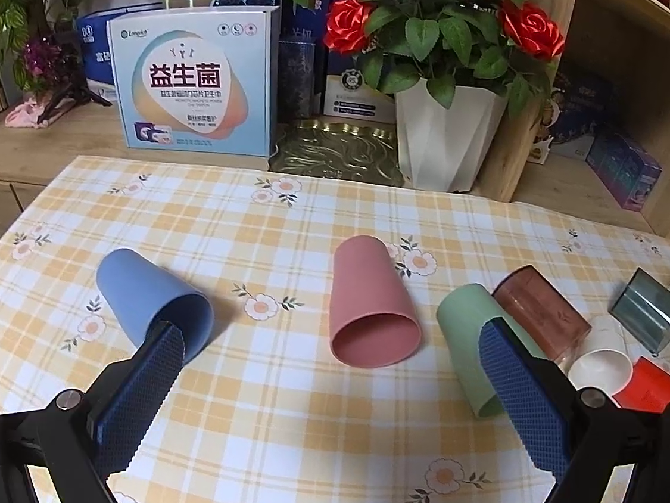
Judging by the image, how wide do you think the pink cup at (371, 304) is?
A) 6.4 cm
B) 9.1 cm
A
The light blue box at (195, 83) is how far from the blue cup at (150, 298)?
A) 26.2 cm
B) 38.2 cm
B
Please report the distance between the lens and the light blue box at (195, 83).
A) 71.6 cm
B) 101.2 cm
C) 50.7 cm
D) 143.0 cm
C
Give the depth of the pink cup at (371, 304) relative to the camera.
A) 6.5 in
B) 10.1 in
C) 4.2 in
B
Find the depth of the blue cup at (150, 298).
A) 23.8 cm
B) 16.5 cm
A
